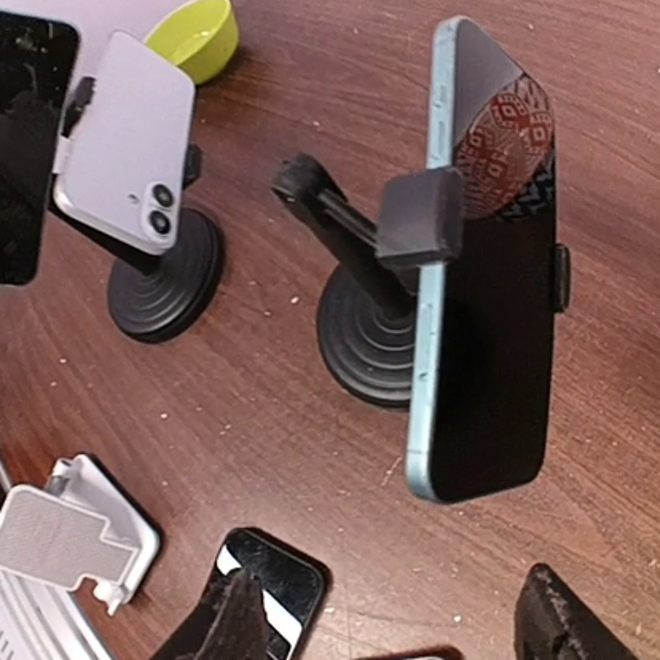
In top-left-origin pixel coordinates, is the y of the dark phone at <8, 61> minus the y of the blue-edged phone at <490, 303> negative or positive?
negative

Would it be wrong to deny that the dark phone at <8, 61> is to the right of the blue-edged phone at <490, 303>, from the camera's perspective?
no

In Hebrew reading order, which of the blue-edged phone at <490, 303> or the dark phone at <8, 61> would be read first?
the blue-edged phone

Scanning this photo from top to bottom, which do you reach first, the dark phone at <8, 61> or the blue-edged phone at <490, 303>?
the dark phone

